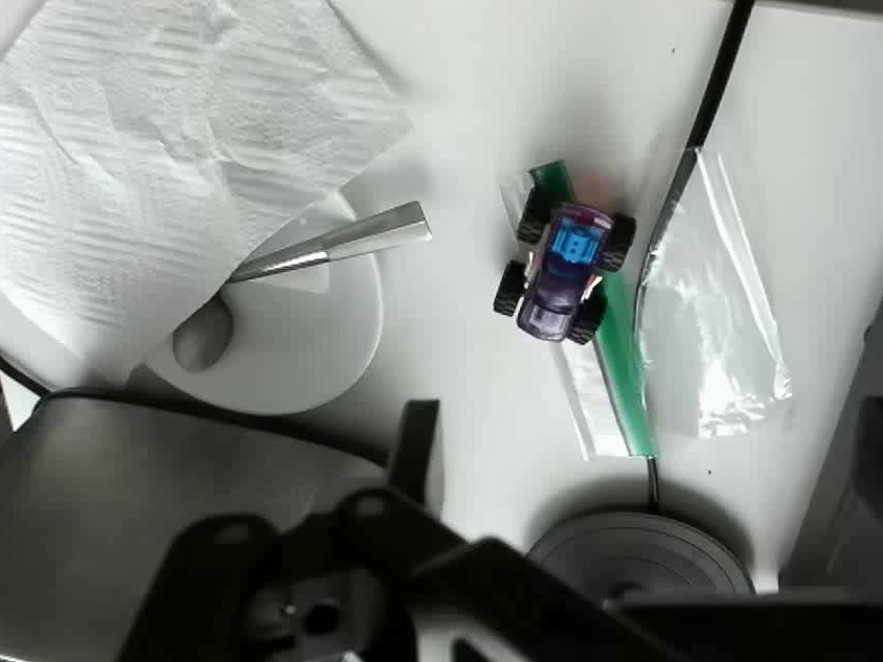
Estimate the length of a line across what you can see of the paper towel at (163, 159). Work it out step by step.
Real span: about 15.5 cm
Edge pixels: (37, 14), (247, 255)
Apparent span = sqrt((247 - 37)^2 + (255 - 14)^2) = 320 px
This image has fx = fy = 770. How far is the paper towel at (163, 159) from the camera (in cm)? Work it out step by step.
Distance from the camera = focal length * real span / apparent span = 770 * 15.5 / 320 = 37.3 cm
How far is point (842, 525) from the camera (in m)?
0.346
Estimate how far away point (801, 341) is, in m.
0.381
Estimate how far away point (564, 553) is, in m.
0.448
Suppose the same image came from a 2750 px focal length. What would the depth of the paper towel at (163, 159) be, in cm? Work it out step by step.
Distance from the camera = focal length * real span / apparent span = 2750 * 15.5 / 320 = 133.2 cm
